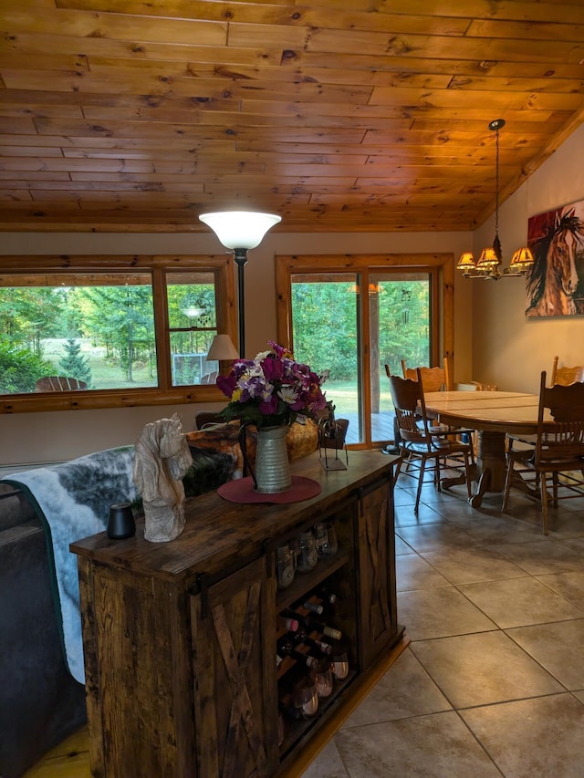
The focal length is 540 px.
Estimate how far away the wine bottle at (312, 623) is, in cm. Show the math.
Opposite edges: (283, 618), (341, 631)
Physical size ≈ 21.5 cm
Size in pixels = √((341 - 283)² + (631 - 618)²) = 59 px
Distance from the camera = focal length × physical size / size in pixels = 540 × 21.5 / 59 = 196.8 cm
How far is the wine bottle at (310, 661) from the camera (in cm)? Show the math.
Opposite edges: (291, 656), (329, 666)
Physical size ≈ 13.7 cm
Size in pixels = √((329 - 291)² + (666 - 656)²) = 39 px
Distance from the camera = focal length × physical size / size in pixels = 540 × 13.7 / 39 = 189.7 cm
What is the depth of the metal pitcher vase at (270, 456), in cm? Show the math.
Opposite edges: (269, 427), (274, 494)
Physical size ≈ 21.7 cm
Size in pixels = √((274 - 269)² + (494 - 427)²) = 67 px
Distance from the camera = focal length × physical size / size in pixels = 540 × 21.7 / 67 = 174.9 cm
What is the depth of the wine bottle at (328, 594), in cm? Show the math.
Opposite edges: (329, 582), (329, 606)
Physical size ≈ 9.2 cm
Size in pixels = 606 - 582 = 24 px
Distance from the camera = focal length × physical size / size in pixels = 540 × 9.2 / 24 = 207.0 cm
